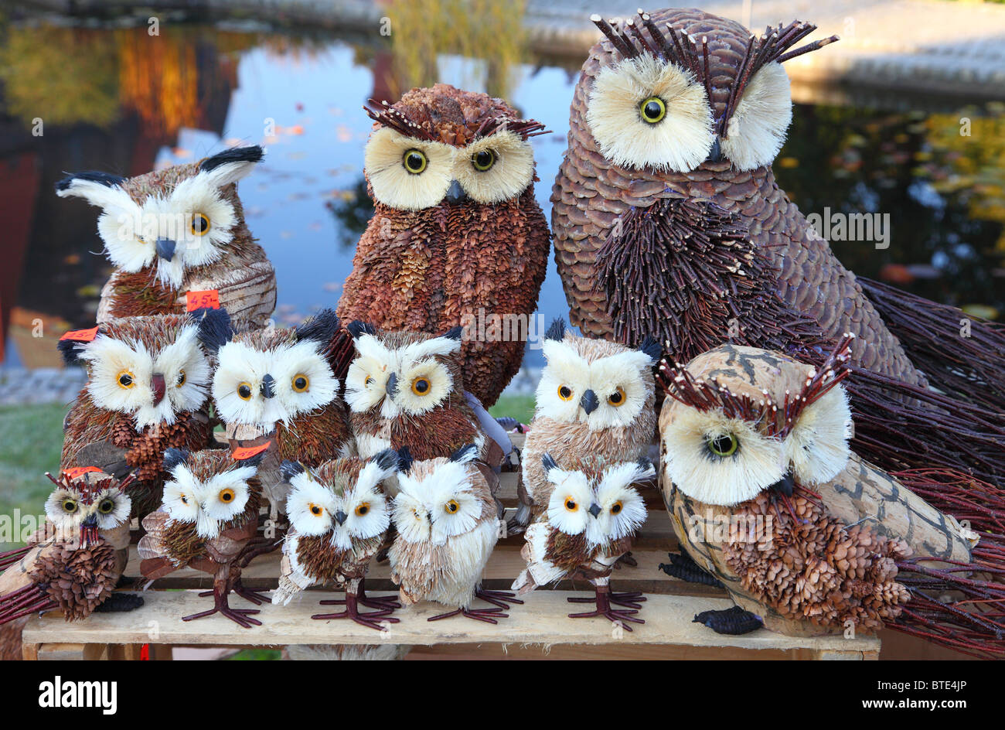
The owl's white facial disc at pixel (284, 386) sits 99.5 cm from the camera.
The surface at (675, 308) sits 101.9 cm from the camera.
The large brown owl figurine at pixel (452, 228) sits 106.0 cm from the camera.
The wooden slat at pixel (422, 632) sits 97.5 cm from the camera.
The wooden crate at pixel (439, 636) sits 97.4 cm from the camera.
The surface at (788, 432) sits 92.8 cm from the camera.
